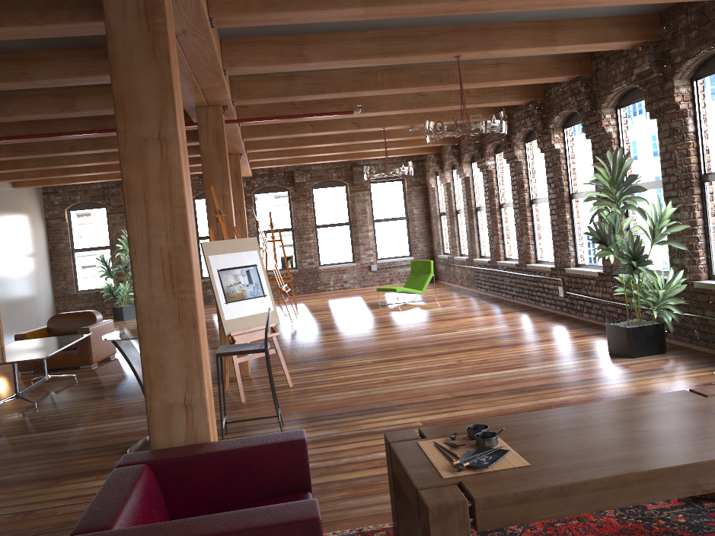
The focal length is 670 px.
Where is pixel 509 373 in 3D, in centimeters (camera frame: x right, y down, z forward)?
(147, 102, 657)

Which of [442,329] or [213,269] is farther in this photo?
[442,329]

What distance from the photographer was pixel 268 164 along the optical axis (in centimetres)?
1487

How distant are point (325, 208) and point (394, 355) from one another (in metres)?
9.55

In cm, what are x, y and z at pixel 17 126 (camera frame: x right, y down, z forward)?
(-437, -183, 866)

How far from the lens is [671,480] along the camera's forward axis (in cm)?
251

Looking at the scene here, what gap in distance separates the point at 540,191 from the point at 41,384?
7.65 m

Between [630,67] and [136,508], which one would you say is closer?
[136,508]

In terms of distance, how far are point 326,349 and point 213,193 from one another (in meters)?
2.90

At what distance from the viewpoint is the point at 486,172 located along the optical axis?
12.5 m

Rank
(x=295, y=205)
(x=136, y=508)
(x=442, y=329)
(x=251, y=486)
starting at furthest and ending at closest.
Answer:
1. (x=295, y=205)
2. (x=442, y=329)
3. (x=251, y=486)
4. (x=136, y=508)

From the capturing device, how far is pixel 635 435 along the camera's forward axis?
287 centimetres

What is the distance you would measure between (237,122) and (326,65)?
7.73 feet

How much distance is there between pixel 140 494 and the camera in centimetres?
277

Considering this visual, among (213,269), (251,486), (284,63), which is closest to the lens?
(251,486)

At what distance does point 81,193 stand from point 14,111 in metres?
9.37

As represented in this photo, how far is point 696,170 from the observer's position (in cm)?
662

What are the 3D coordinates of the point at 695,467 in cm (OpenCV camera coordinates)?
(125, 74, 252)

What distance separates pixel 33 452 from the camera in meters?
5.56

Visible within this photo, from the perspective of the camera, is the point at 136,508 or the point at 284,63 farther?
the point at 284,63

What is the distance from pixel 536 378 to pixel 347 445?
2201 mm

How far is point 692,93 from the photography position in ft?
21.6

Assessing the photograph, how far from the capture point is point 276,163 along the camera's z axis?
14.9m
